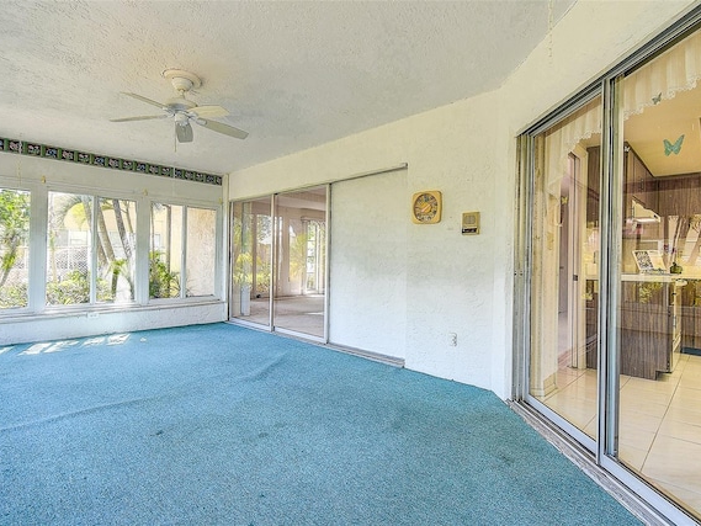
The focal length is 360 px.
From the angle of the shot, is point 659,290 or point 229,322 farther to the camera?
point 229,322

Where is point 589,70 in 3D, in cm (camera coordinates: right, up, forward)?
(143, 115, 214)

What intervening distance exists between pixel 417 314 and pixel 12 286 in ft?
17.8

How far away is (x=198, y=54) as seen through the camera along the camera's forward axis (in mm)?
2812

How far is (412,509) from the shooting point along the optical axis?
175 cm

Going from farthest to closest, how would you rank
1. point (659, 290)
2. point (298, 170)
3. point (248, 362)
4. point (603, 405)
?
point (298, 170)
point (248, 362)
point (659, 290)
point (603, 405)

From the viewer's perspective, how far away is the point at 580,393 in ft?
9.82

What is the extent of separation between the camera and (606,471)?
1.99 meters

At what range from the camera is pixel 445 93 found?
11.2 feet

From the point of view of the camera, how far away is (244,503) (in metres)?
1.80

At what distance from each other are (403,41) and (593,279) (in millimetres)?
2226

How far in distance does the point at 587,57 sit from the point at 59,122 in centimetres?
534

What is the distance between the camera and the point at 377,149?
172 inches

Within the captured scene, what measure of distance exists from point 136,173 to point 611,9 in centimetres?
642

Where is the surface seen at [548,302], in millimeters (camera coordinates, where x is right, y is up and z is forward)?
(1748, -347, 3148)

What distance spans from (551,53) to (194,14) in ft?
7.95

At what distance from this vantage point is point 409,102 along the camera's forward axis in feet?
12.0

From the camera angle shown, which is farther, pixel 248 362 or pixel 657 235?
pixel 248 362

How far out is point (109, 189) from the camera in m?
5.75

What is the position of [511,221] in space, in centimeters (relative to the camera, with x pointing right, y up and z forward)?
(140, 36, 310)

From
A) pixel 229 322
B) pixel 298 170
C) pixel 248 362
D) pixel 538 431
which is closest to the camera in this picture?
pixel 538 431

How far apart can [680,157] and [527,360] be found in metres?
2.09

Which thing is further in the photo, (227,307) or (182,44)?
(227,307)
